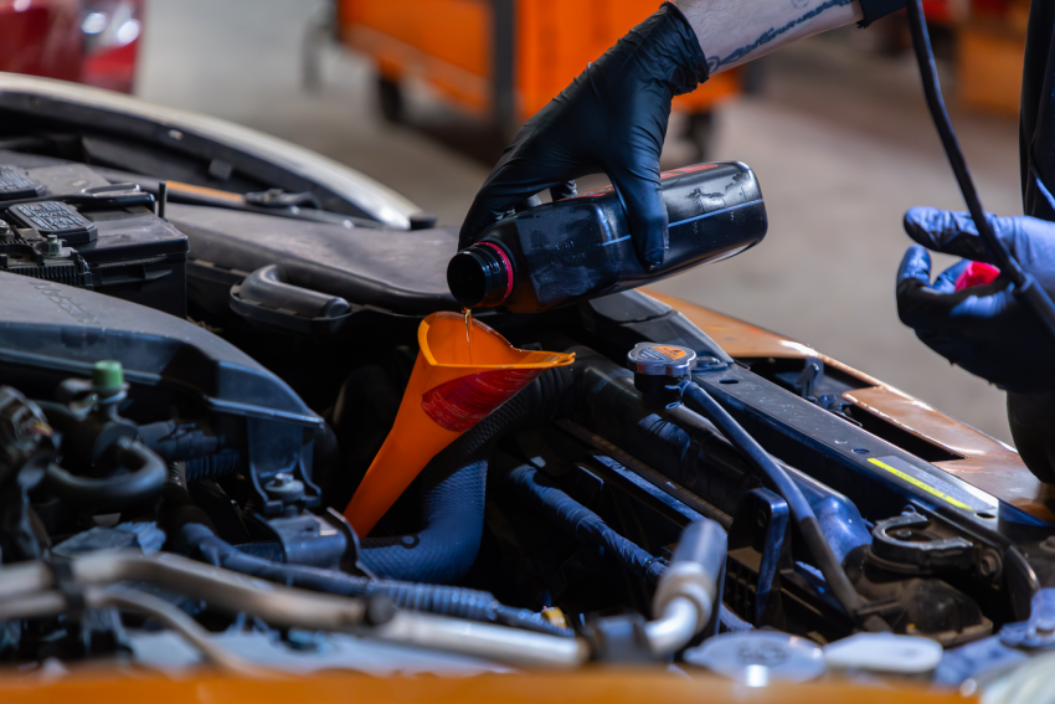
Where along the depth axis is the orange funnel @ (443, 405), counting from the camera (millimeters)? 1131 millimeters.
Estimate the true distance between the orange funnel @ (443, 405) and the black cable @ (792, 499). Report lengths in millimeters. 257 millimeters.
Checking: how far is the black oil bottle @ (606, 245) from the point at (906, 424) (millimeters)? 285 millimeters.
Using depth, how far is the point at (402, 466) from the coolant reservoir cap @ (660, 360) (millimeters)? 210 millimeters.
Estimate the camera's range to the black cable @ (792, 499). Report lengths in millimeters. 1060 millimeters.
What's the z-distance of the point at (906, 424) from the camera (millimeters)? 1261 millimeters.
